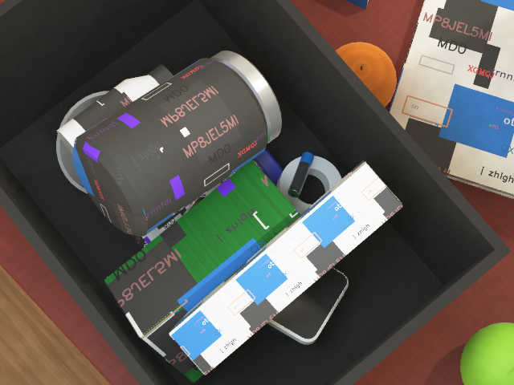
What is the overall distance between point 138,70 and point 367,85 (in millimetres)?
225

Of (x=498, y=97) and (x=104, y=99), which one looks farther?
(x=498, y=97)

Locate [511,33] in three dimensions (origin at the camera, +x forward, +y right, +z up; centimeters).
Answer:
(95.1, 24.3, 15.2)

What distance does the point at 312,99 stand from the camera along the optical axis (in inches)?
33.70

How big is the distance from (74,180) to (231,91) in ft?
0.576

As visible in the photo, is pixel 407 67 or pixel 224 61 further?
pixel 407 67

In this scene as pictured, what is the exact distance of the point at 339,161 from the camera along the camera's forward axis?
93.1 cm

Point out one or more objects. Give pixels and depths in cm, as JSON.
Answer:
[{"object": "battery", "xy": [300, 175], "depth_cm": 84.2}, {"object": "box", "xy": [285, 267], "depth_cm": 70.0}]

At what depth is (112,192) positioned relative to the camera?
699mm

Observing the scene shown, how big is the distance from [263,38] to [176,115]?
0.186 meters

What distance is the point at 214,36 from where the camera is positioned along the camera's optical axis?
0.967 m

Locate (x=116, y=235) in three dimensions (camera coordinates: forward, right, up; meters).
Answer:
(0.928, -0.131, -0.040)

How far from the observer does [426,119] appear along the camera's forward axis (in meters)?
0.935

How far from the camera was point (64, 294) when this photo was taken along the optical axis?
920 mm

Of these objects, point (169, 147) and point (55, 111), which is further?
point (55, 111)

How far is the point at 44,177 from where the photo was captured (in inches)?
37.02

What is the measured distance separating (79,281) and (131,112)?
13.5 cm

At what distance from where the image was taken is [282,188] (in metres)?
0.857
